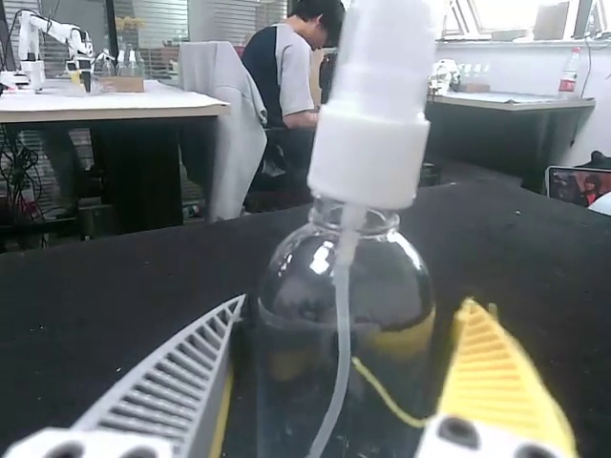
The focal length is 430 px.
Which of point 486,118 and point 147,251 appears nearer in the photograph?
point 147,251

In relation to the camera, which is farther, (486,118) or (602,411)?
(486,118)

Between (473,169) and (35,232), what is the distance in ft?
5.428

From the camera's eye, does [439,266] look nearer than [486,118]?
Yes

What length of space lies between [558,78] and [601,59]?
16.7 centimetres

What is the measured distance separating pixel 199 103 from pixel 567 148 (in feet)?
5.020

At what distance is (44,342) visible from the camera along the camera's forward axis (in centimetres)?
21.2

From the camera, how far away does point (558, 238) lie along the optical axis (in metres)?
0.363

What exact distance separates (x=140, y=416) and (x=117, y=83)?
3.564ft

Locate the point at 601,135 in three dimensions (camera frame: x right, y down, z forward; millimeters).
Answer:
(1203, -343, 1690)

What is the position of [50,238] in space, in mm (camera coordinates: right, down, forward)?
(-631, 39, 1131)

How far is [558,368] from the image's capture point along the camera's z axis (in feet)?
0.702

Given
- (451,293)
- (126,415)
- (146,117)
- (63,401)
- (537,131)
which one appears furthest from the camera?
(537,131)

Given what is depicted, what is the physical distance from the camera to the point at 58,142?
1108 millimetres

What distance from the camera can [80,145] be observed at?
3.636 ft

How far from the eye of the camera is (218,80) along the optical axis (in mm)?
1108

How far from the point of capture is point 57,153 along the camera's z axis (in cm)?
111.9

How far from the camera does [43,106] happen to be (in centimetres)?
78.0

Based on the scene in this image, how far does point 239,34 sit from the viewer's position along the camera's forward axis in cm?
210.9

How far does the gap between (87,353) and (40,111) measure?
685 millimetres

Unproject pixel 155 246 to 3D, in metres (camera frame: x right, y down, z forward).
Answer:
(-0.100, 0.017, 0.315)

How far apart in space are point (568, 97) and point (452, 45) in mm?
677

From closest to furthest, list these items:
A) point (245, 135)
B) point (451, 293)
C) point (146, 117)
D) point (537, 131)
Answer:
point (451, 293)
point (146, 117)
point (245, 135)
point (537, 131)
